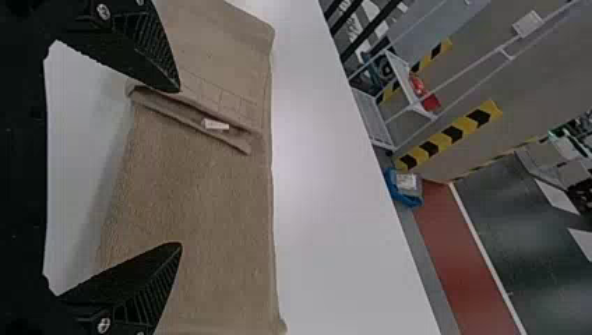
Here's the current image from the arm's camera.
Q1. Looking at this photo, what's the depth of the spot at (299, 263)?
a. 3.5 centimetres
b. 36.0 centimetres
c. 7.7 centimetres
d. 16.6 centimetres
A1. b

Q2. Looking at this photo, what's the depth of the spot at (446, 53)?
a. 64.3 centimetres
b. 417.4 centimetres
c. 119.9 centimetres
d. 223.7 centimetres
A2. d

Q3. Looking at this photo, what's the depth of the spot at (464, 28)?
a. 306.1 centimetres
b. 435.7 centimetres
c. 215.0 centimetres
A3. c

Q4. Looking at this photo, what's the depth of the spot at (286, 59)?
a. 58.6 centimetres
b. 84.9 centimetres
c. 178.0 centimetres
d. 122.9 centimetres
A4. a

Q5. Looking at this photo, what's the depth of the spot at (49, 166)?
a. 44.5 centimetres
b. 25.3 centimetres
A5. b

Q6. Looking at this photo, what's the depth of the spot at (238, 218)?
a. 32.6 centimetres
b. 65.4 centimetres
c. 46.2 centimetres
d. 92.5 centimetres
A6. a

